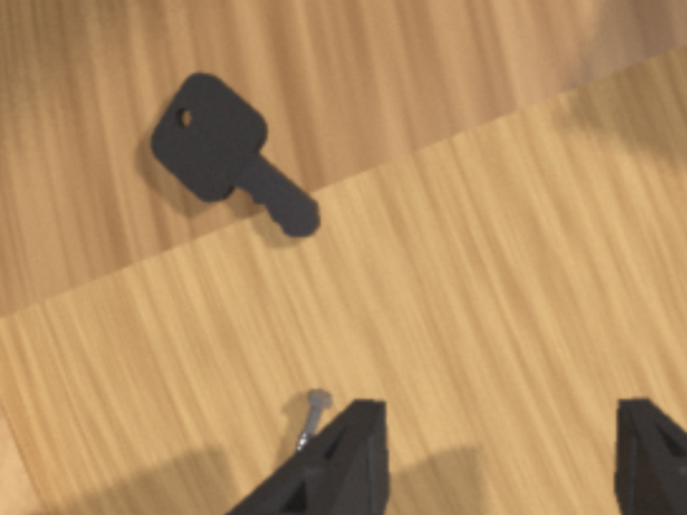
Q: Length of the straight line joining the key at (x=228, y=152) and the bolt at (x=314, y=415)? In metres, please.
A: Somewhere around 0.054 metres.
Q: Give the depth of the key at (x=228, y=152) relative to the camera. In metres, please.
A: Somewhere near 0.157 metres.
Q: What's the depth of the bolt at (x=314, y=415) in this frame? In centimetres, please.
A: The depth is 15.9 centimetres.
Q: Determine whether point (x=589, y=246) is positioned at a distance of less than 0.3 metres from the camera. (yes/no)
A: Yes.
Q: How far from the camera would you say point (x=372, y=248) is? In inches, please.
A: About 6.0 inches.
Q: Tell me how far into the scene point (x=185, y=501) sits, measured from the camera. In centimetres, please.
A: Somewhere near 17.9 centimetres.
